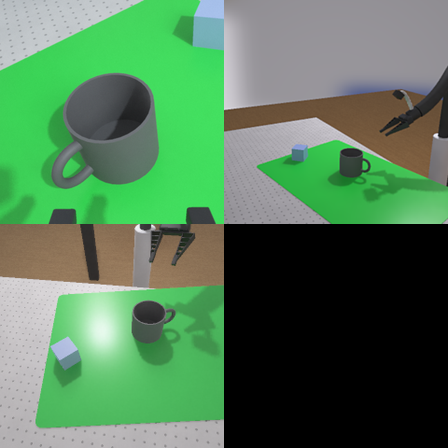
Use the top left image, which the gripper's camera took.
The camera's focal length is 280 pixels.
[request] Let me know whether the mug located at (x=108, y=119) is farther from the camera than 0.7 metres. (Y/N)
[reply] N
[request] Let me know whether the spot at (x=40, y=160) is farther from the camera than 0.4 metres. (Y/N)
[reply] N
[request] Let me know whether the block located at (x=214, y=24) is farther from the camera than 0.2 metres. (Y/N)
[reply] Y
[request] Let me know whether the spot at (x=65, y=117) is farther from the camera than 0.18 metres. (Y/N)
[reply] Y
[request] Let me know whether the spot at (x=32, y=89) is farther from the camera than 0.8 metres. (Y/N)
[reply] N
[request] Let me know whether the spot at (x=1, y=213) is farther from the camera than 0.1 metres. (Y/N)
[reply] Y
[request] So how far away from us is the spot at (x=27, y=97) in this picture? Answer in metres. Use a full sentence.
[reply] Measured from the camera, the spot at (x=27, y=97) is 0.402 metres away.
